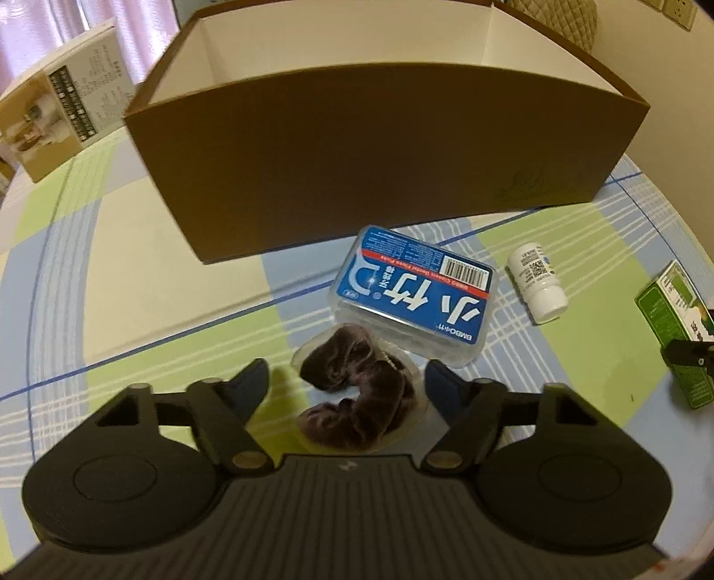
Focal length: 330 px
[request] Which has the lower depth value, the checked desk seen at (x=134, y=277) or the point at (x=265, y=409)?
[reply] the point at (x=265, y=409)
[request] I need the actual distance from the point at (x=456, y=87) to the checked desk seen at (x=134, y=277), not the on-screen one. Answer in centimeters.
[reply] 23.6 centimeters
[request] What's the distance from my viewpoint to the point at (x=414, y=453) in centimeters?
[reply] 15.1 centimeters
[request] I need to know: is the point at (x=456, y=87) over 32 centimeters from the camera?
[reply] no
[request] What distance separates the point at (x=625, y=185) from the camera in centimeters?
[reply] 26.2 centimeters
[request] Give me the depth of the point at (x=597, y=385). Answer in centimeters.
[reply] 16.3 centimeters
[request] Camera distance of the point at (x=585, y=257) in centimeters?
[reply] 21.3 centimeters
